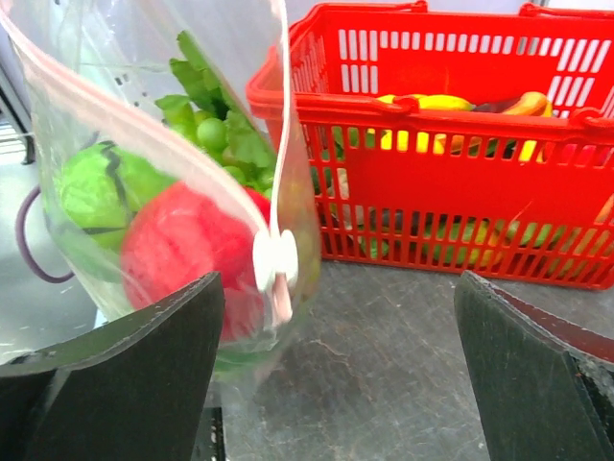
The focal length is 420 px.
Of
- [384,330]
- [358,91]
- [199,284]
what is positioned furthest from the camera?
[358,91]

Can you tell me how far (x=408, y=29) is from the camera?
0.574 m

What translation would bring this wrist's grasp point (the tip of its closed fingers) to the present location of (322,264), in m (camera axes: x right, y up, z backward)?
(0.010, -0.027, -0.392)

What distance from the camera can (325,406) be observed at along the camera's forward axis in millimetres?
402

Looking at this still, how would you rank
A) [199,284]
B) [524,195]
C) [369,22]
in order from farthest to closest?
[369,22] > [524,195] > [199,284]

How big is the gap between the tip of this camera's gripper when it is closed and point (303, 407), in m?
0.299

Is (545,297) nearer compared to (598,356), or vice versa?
(598,356)

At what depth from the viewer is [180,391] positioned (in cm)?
11.1

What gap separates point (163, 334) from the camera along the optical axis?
10.1 cm

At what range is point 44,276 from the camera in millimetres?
473

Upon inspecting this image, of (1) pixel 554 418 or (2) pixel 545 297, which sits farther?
(2) pixel 545 297

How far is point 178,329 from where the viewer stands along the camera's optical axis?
110 mm

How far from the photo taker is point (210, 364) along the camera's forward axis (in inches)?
5.30

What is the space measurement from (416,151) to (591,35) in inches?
14.06

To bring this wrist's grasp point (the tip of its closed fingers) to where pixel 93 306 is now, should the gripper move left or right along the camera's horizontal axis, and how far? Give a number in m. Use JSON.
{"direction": "left", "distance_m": 0.266}

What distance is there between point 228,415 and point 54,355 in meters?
0.363

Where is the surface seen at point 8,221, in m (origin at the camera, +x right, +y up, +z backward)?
(-0.444, 0.013, -0.657)

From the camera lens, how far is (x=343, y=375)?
1.394 ft

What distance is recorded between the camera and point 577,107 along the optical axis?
0.575 meters

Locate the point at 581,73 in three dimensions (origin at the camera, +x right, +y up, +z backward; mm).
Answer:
(386, 220, -546)

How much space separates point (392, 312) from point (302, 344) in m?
0.110

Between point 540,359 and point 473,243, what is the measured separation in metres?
0.397

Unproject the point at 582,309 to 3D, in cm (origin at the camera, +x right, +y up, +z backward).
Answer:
(32.2, -9.3, -45.4)

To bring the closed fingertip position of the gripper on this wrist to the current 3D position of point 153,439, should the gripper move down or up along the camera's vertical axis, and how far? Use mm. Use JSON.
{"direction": "down", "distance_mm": 30}

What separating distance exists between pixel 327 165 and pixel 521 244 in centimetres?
23.4

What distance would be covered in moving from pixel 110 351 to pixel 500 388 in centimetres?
9.1

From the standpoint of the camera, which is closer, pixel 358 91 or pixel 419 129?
pixel 419 129
